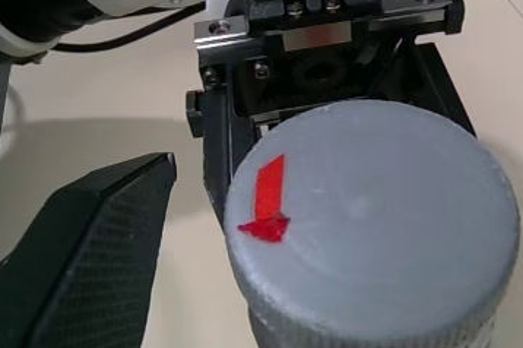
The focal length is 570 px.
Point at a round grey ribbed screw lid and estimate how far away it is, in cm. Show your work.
Position in the image: (371, 217)
Endpoints: (227, 234), (517, 234)
Size in the image = 517 - 227 = 290 px
Actual size ≈ 4.2 cm
Distance from the camera = focal length × actual size / size in the image = 570 × 4.2 / 290 = 8.3 cm
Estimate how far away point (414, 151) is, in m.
0.089
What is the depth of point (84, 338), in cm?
6.6
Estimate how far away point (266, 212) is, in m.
0.079
